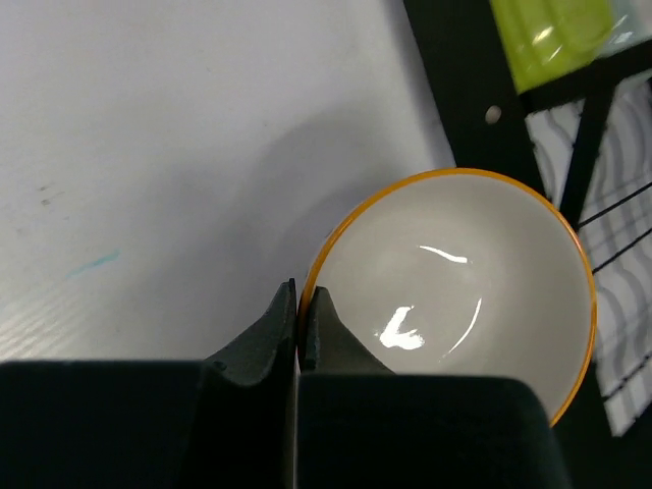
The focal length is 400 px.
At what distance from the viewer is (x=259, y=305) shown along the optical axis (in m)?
0.196

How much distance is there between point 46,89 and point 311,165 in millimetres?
121

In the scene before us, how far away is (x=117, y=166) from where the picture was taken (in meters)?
0.171

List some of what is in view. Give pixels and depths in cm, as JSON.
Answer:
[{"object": "cream bowl", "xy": [458, 306], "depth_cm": 16.7}]

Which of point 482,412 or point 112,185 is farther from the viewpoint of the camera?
point 112,185

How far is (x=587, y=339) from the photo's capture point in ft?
0.478

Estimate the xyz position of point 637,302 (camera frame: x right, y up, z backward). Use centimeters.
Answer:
(26.0, -4.6, -32.8)

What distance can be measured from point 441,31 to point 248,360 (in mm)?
215

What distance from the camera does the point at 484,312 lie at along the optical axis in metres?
0.167

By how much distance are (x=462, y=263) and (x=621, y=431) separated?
251 mm

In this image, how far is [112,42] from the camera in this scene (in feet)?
0.568

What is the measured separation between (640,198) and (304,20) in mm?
324

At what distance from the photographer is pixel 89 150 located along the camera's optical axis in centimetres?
16.6

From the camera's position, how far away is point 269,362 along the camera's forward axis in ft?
0.253

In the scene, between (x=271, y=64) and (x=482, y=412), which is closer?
(x=482, y=412)

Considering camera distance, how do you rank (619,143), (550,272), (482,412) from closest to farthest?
(482,412) < (550,272) < (619,143)

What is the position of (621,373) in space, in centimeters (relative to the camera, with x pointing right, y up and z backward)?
(23.2, -9.8, -30.8)

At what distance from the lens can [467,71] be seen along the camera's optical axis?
21.4 centimetres
